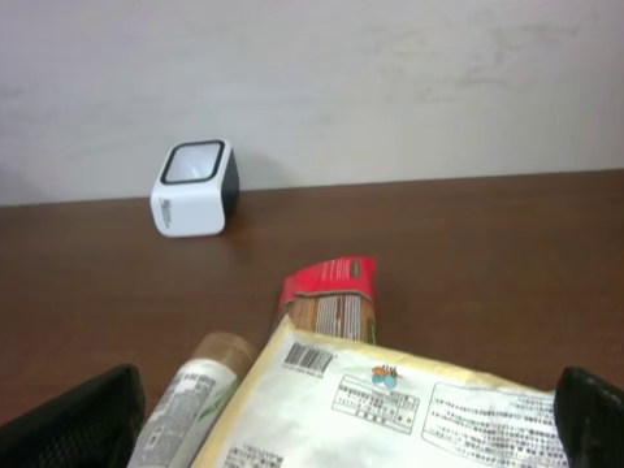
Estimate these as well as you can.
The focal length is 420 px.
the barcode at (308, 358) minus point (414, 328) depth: -11cm
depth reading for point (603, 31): 46cm
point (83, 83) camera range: 61cm
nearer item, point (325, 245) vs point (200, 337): point (200, 337)
